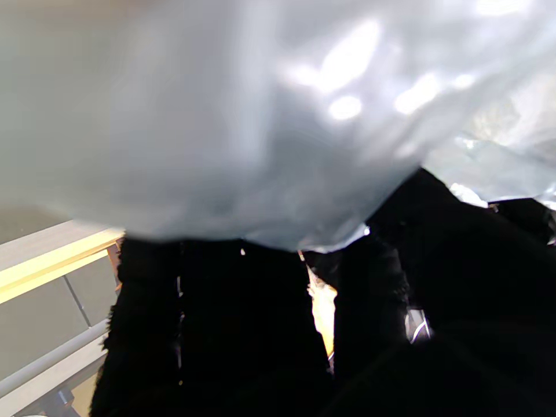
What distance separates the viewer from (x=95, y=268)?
480 millimetres

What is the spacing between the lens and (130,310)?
0.09m

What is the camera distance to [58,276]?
445 mm

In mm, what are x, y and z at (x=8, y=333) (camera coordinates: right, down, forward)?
(-343, 159, 396)

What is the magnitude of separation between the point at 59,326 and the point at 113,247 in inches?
5.07

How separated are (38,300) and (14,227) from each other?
105 mm

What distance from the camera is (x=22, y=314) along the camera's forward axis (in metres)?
0.41

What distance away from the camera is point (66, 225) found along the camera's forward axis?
46.5 cm

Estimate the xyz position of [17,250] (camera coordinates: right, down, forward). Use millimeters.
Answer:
(-350, 56, 418)

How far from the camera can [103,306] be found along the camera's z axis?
0.48m

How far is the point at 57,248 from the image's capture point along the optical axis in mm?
451

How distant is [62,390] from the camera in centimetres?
42.3

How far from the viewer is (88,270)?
0.47m

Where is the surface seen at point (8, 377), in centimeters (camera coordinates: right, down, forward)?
(-33.7, 21.1, 38.7)
